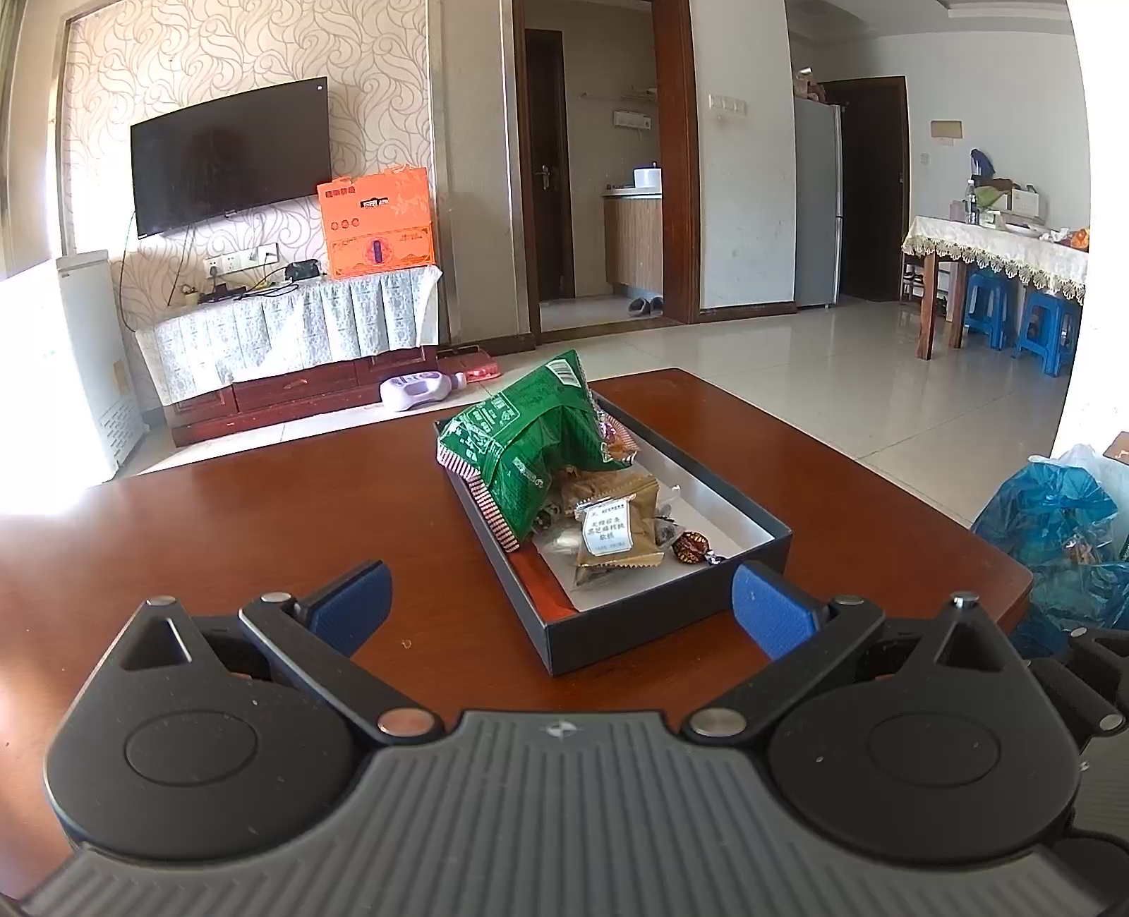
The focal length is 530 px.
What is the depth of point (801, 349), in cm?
244.3
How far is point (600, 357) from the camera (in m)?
2.391
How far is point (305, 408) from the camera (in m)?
1.879
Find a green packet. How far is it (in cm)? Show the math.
Location: (507, 444)
Opposite edges: (471, 492), (593, 403)
Apparent size = sqrt((593 - 471)**2 + (492 - 403)**2) = 151 px
Actual size ~ 11.1 cm
Distance = focal length * actual size / apparent size = 530 * 11.1 / 151 = 39.0 cm
